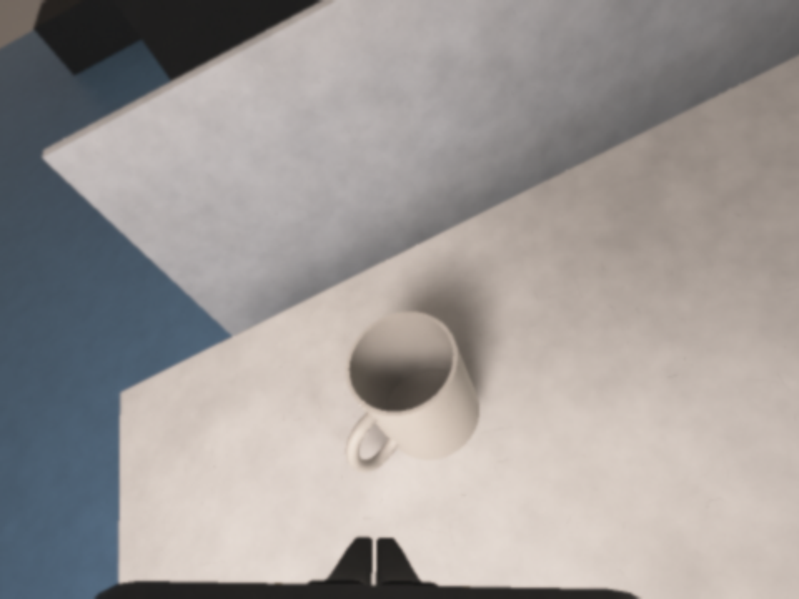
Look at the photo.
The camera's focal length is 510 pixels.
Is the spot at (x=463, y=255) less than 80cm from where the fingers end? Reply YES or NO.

YES.

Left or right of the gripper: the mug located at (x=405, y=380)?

right

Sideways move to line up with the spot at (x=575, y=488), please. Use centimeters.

14.4 to the right

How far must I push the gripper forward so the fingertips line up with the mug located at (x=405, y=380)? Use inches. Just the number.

12.8

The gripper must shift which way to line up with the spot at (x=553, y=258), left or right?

right

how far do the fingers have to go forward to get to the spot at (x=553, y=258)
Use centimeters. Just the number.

34.9

